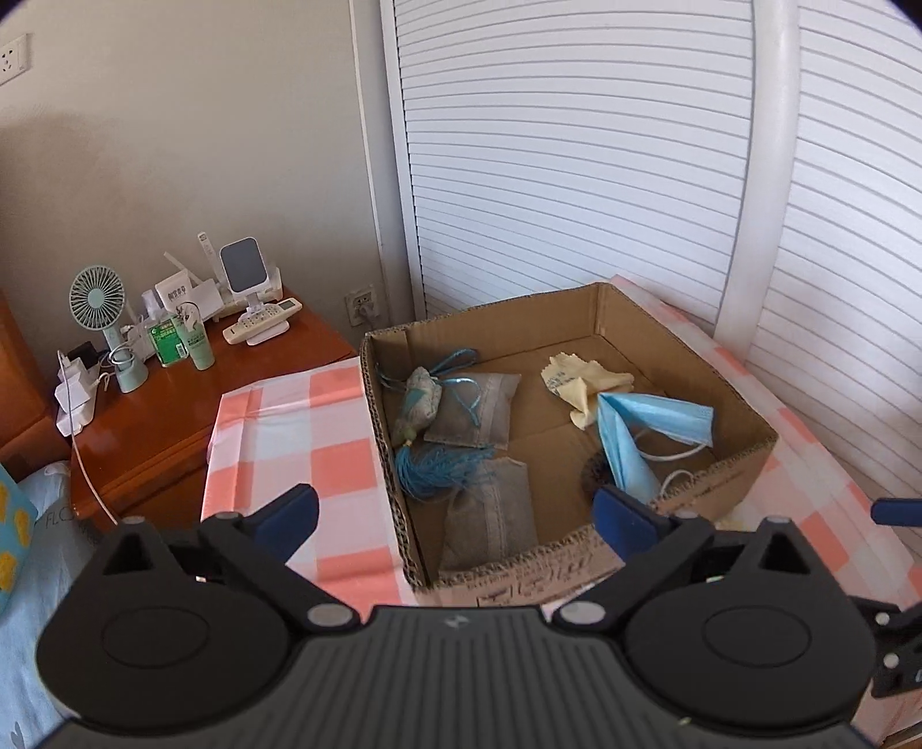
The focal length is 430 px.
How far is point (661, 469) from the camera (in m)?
0.298
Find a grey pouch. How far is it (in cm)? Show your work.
Position in the image: (491, 518)
Edges: (444, 521), (532, 508)
Span in pixels = sqrt((532 - 444)^2 + (521 - 508)^2) = 89 px
Actual span: about 5.8 cm
Distance from the camera = focal length * actual span / span in pixels = 430 * 5.8 / 89 = 28.0 cm
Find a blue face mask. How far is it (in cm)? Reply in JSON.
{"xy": [686, 422], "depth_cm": 26.6}
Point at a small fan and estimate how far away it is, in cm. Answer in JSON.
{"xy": [97, 292], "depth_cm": 47.8}
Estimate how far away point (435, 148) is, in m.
0.767
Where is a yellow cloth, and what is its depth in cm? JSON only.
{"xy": [577, 381], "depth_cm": 33.5}
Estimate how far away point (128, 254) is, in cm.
62.3
